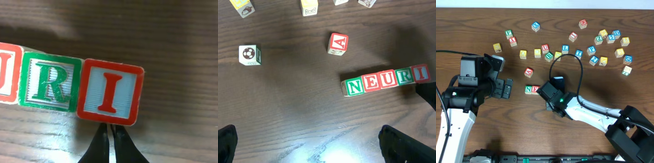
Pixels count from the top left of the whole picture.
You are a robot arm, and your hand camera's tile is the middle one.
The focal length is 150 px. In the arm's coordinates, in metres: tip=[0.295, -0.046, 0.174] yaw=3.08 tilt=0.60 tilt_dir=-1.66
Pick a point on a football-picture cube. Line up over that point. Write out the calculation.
Football-picture cube: pixel (249, 54)
Going straight down, the gripper lands at: (303, 114)
Error right in the picture ≈ -0.095 m
Error up in the picture ≈ 0.101 m
Picture right, in the arm's axes = (cos(yaw), sin(yaw)) = (cos(3.08), sin(3.08)) = (-0.998, 0.062)
Picture up, in the arm's axes = (-sin(yaw), cos(yaw)) = (-0.062, -0.998)
Move = error right × picture right + error up × picture up = -0.095 × (-0.998, 0.062) + 0.101 × (-0.062, -0.998) = (0.089, -0.107) m
Goal = tip + move = (0.295, -0.046) + (0.089, -0.107) = (0.384, -0.153) m
Length of the move = √(0.089² + (-0.107)²) = 0.139 m
Lined up already (within 0.02 m)? 0.139 ≥ 0.02, so no
